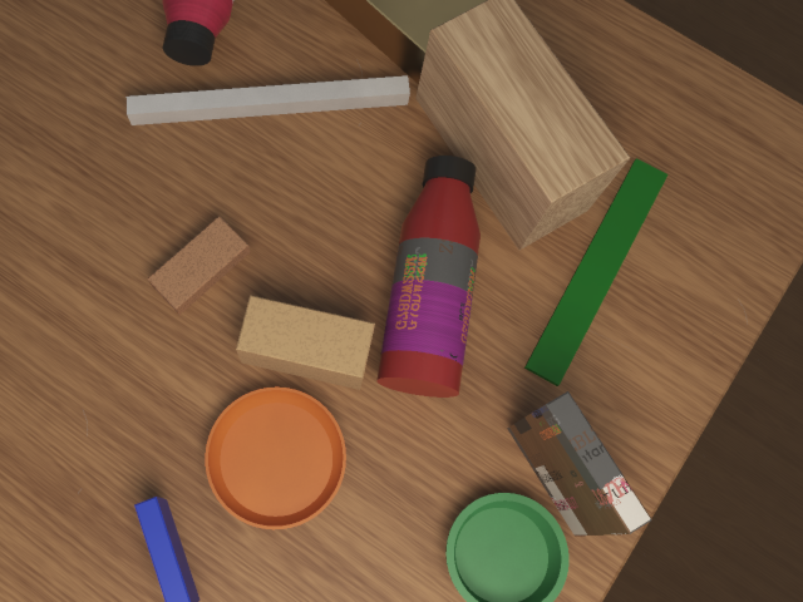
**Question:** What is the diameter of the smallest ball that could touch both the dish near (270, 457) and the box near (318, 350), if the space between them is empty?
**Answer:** about 10 millimetres

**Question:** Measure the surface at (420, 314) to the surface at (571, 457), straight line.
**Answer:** about 108 millimetres

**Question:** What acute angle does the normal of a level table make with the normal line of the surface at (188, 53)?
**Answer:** about 90°

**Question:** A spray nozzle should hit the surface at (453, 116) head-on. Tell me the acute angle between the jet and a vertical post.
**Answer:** about 90°

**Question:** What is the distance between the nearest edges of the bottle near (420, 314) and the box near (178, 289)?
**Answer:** about 86 millimetres

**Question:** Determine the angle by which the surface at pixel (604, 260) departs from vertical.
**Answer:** about 90°

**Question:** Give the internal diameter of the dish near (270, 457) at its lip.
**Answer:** about 74 millimetres

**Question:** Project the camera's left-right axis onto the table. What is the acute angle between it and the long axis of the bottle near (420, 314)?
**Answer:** about 81°

